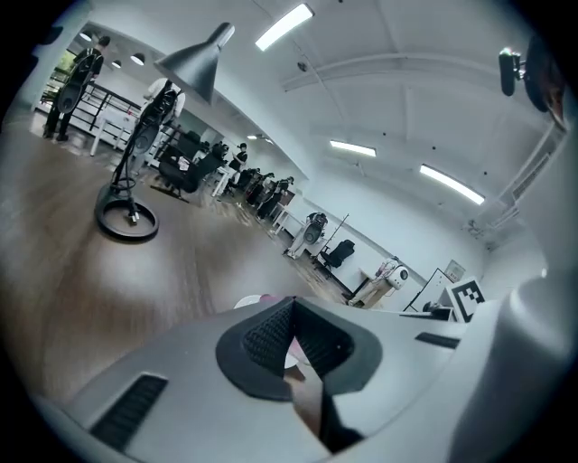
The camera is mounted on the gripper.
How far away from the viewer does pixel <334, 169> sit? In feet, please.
14.6 feet

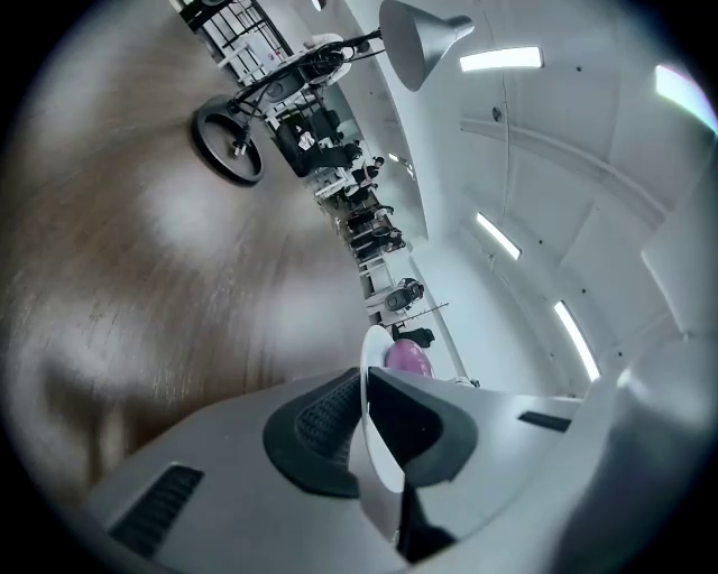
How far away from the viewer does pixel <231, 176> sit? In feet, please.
0.6 feet

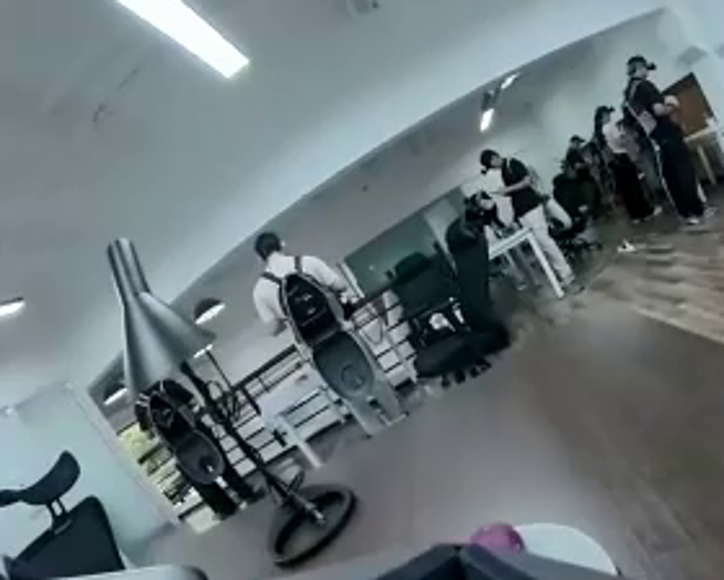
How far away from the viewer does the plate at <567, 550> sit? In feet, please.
0.7 feet

